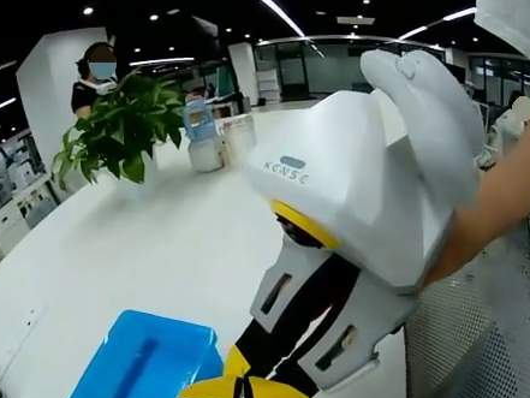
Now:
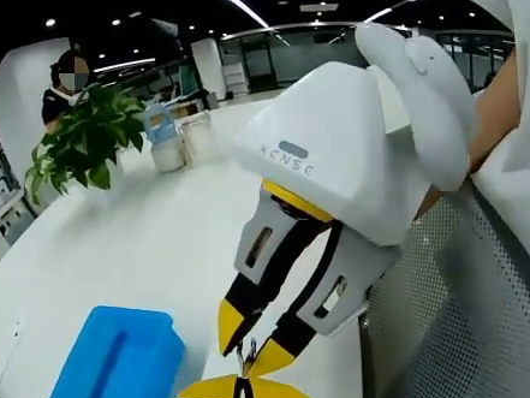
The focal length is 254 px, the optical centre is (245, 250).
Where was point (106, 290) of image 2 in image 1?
[133, 290]
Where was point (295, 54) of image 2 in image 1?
[328, 66]
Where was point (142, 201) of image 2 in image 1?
[176, 199]
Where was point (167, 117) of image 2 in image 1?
[208, 115]
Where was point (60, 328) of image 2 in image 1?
[79, 325]
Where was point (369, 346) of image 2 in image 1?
[410, 370]
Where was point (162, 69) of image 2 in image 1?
[196, 69]
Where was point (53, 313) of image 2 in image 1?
[72, 307]
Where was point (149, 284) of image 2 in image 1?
[183, 289]
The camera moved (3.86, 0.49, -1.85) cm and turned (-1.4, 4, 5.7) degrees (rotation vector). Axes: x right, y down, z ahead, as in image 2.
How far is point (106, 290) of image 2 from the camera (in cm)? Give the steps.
Match in image 1: (133, 290)
Lens distortion: too large to triangulate
Depth ≈ 36.9 cm
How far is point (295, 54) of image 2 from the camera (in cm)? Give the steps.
Match in image 1: (328, 66)
Lens distortion: too large to triangulate
Depth ≈ 397.0 cm
